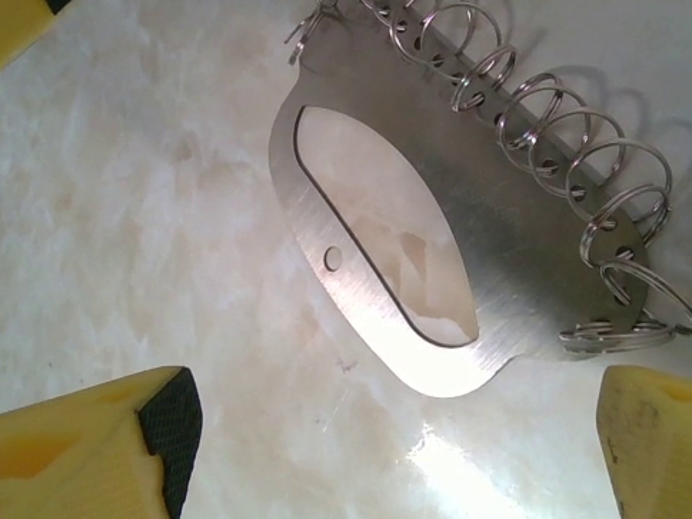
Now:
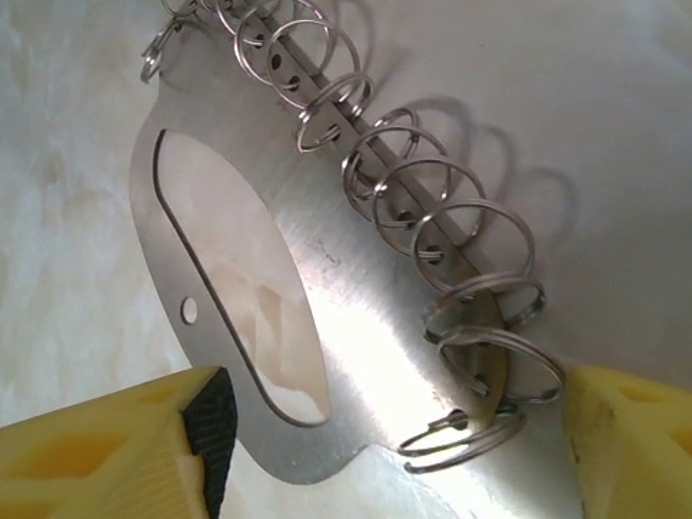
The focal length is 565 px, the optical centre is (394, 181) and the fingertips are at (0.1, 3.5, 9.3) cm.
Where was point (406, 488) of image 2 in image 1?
[551, 391]
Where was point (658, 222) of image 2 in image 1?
out of view
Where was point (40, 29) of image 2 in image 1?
[171, 27]
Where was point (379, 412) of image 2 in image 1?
[524, 329]
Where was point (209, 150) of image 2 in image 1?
[351, 120]
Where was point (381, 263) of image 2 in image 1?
[525, 205]
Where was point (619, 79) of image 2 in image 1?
out of view
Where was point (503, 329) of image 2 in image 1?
[640, 256]
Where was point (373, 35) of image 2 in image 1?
[512, 18]
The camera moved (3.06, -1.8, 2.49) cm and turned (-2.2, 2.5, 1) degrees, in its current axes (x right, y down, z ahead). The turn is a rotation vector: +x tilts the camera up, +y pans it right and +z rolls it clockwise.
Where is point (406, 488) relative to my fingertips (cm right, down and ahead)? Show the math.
Same point in image 1: (551, 391)
Lens distortion: small
With the camera's turn undone = (551, 391) rotated by (2.2, -2.5, -1) degrees = (526, 362)
Disparity in y = 362 - 488 = -126 px
Pixels from centre = 362 - 181 = 181 px
Depth = (focal length * move down - pixels from centre * move ahead) / disparity = (565 * (-1.8) - 181 * 2.49) / (-126) = (-1017 - 450.69) / (-126) = -1467.69 / (-126) = 11.6 cm
Right of the camera = (x - centre x) * depth / focal length = (406 - 394) * 11.6 / 565 = 0.2 cm
Down from the camera = (y - centre y) * depth / focal length = (488 - 181) * 11.6 / 565 = 6.3 cm
From the fingertips = (right, down, depth) - fingertips = (0.2, 6.3, 11.6) - (0.1, 3.5, 9.3) = (0.1, 2.8, 2.3) cm
Between the fingers? no
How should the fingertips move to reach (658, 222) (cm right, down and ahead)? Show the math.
Same point in image 1: out of view, so can't triangulate
Depth ~ 9.5 cm
Right of the camera = (x - centre x) * depth / focal length = (658 - 394) * 9.5 / 565 = 4.4 cm
Down from the camera = (y - centre y) * depth / focal length = (222 - 181) * 9.5 / 565 = 0.7 cm
From the fingertips = (right, down, depth) - fingertips = (4.4, 0.7, 9.5) - (0.1, 3.5, 9.3) = (4.3, -2.8, 0.2) cm
Between the fingers? no
